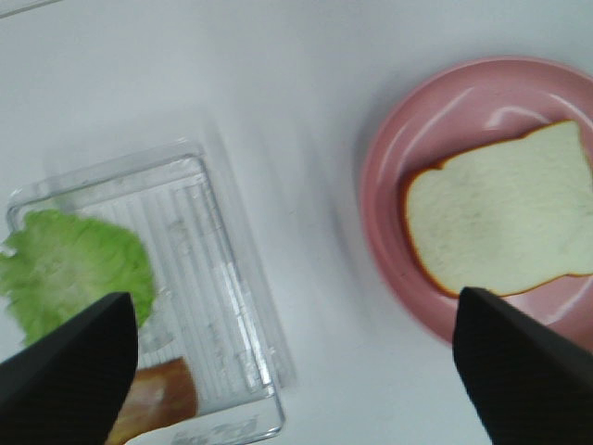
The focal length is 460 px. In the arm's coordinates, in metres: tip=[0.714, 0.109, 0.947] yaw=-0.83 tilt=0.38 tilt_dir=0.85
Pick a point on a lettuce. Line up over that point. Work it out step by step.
Lettuce: at (69, 260)
Where the gripper would land: (301, 249)
Error right in the image ≈ -0.164 m
Error up in the image ≈ -0.009 m
Image right, in the arm's axes = (cos(yaw), sin(yaw)) = (cos(-0.83), sin(-0.83)) = (0.675, -0.738)
Image up, in the arm's axes = (-sin(yaw), cos(yaw)) = (0.738, 0.675)
Move = error right × image right + error up × image up = -0.164 × (0.675, -0.738) + (-0.009) × (0.738, 0.675) = (-0.117, 0.115) m
Goal = tip + move = (0.714, 0.109) + (-0.117, 0.115) = (0.597, 0.224) m
Length of the move = √((-0.117)² + 0.115²) = 0.164 m
Lined up before the move (within 0.02 m)? 0.164 ≥ 0.02, so no
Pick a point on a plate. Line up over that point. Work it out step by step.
Plate: at (485, 101)
Where the gripper would land: (301, 249)
Error right in the image ≈ 0.128 m
Error up in the image ≈ 0.108 m
Image right, in the arm's axes = (cos(yaw), sin(yaw)) = (cos(-0.83), sin(-0.83)) = (0.675, -0.738)
Image up, in the arm's axes = (-sin(yaw), cos(yaw)) = (0.738, 0.675)
Move = error right × image right + error up × image up = 0.128 × (0.675, -0.738) + 0.108 × (0.738, 0.675) = (0.166, -0.022) m
Goal = tip + move = (0.714, 0.109) + (0.166, -0.022) = (0.880, 0.087) m
Length of the move = √(0.166² + (-0.022)²) = 0.167 m
Lined up before the move (within 0.02 m)? 0.167 ≥ 0.02, so no
